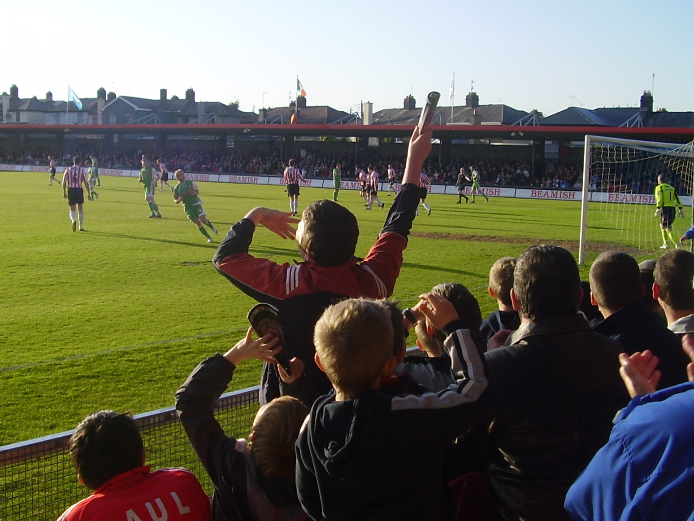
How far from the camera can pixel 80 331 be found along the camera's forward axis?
908cm

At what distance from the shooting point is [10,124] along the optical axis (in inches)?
2565

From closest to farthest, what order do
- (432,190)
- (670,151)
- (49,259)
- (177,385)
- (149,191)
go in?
(177,385)
(49,259)
(670,151)
(149,191)
(432,190)

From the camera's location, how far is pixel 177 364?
25.5 ft

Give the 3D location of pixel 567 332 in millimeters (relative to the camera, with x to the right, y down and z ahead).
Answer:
(856, 277, 2915)

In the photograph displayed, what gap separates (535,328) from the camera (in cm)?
292

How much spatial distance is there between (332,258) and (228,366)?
30.6 inches

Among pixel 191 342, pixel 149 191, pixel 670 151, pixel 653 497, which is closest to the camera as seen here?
pixel 653 497

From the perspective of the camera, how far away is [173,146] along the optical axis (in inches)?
2472

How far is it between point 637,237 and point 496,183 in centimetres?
2406

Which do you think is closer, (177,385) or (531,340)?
(531,340)

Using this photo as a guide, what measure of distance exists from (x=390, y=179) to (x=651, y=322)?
33.4 metres

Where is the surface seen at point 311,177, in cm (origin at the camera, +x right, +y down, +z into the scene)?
(-241, -564, 5018)

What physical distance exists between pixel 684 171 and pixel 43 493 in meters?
30.9

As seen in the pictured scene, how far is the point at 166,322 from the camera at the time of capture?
9640 millimetres

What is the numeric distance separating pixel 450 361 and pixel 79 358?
5.95 meters

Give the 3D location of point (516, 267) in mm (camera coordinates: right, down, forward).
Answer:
(733, 30, 3236)

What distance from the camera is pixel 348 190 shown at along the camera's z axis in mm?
44448

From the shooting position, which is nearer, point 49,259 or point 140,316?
point 140,316

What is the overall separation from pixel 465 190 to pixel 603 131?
8.51 m

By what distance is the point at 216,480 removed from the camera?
2827 mm

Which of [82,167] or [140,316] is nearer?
[140,316]

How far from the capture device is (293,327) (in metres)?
3.50
